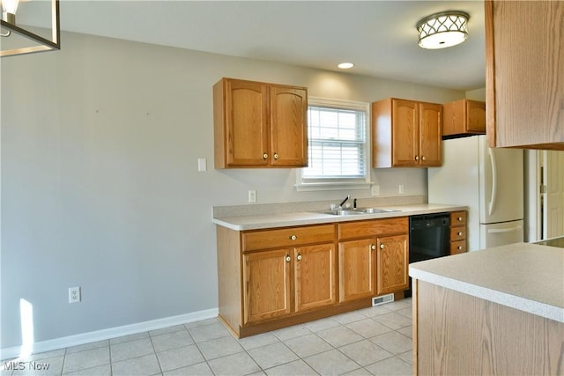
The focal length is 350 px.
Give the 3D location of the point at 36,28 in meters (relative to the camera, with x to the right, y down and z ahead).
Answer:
(-1.79, -1.16, 2.52)

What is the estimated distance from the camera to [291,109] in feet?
10.2

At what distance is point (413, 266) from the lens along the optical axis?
1336mm

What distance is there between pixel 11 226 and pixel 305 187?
2434 mm

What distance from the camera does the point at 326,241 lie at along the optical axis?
298 centimetres

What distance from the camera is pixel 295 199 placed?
3508 mm

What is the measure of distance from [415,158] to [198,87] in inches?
95.8

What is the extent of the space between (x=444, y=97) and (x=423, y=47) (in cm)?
209

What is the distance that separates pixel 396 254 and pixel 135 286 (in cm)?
238

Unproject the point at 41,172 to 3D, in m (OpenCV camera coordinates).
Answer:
(-1.76, -0.12, 2.53)

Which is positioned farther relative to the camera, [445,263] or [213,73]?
[213,73]

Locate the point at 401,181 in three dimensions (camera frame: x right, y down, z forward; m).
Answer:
(1.45, -0.07, 4.20)

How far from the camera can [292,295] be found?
2.84m

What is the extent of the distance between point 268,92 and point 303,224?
1175mm

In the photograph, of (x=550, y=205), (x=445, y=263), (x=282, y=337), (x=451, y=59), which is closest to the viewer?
(x=445, y=263)

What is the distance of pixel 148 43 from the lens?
287cm

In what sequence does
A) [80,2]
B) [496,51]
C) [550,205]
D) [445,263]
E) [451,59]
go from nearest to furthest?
[496,51]
[445,263]
[80,2]
[451,59]
[550,205]

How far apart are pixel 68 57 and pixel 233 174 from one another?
1.56 m

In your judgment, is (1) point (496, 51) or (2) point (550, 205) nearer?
(1) point (496, 51)

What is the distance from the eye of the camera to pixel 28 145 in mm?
2490

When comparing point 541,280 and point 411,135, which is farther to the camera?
point 411,135

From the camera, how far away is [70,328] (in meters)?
2.62

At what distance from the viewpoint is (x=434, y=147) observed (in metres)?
3.98
